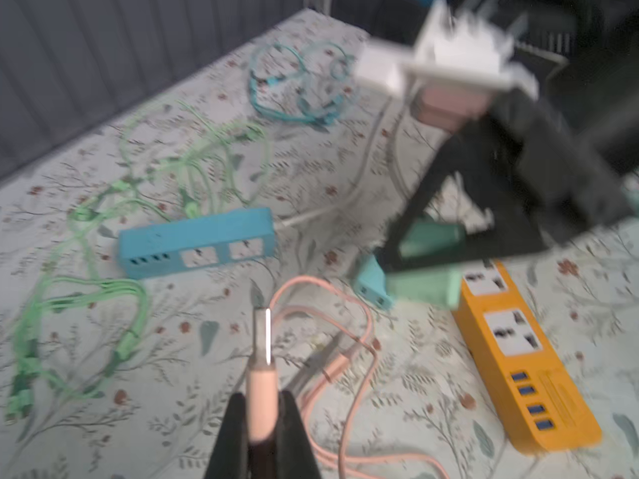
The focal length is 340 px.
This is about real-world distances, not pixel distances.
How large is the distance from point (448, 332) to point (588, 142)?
0.223m

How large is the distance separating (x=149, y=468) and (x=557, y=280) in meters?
0.412

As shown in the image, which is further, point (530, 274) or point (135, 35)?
point (135, 35)

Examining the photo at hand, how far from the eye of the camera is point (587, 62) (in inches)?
6.35

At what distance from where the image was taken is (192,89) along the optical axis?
521mm

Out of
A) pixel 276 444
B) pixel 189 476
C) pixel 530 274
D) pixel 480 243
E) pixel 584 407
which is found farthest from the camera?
pixel 530 274

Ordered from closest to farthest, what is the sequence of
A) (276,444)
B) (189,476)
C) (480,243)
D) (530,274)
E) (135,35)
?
1. (276,444)
2. (480,243)
3. (189,476)
4. (530,274)
5. (135,35)

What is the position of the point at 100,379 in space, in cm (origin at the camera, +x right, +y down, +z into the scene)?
(-20.2, 12.1, 28.4)

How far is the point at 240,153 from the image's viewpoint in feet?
1.471

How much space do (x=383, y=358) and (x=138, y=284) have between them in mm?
255

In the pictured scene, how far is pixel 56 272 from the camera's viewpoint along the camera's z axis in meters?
0.332

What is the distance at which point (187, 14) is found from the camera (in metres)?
0.514

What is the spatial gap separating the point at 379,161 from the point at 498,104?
310 millimetres

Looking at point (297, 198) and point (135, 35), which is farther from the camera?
point (135, 35)

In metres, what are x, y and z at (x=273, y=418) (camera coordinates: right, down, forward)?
(-0.012, 0.040, 0.081)

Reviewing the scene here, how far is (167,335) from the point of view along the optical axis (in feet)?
1.026

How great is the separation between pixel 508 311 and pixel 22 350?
1.485ft

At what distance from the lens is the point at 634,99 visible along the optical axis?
0.493 feet

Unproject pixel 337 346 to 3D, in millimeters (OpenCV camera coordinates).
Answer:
(13, 92, 326)

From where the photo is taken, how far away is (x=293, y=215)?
401 millimetres

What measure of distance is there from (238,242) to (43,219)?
0.268 meters

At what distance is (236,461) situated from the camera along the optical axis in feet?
0.229

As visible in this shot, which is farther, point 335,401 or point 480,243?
point 335,401
